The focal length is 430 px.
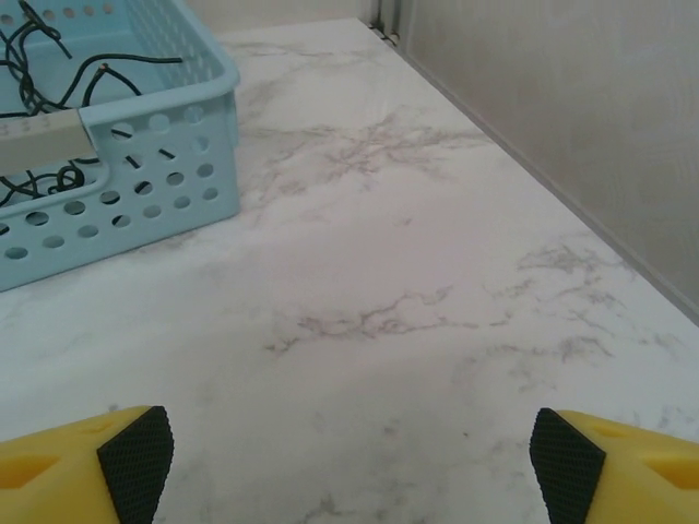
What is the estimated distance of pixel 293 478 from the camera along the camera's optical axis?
6.19 inches

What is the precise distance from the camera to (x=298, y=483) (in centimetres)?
15.6

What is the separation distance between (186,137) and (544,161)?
291mm

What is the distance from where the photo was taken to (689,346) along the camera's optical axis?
0.206m

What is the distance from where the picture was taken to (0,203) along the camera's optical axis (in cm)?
22.8

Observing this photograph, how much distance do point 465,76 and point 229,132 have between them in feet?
1.004

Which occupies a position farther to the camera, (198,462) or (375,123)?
(375,123)

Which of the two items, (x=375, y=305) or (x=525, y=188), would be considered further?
(x=525, y=188)

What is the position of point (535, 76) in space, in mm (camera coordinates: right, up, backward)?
(151, 153, -348)

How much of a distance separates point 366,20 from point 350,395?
452 millimetres

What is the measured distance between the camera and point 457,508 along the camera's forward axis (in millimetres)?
154

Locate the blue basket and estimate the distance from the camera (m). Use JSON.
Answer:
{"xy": [142, 187], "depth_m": 0.199}

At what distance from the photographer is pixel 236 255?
0.225 metres

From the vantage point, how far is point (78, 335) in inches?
7.45

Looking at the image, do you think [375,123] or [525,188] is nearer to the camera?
[525,188]

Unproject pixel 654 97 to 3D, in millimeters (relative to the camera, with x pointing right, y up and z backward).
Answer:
(193, 106, -270)

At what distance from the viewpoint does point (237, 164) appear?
0.903ft

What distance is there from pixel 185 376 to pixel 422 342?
0.105m
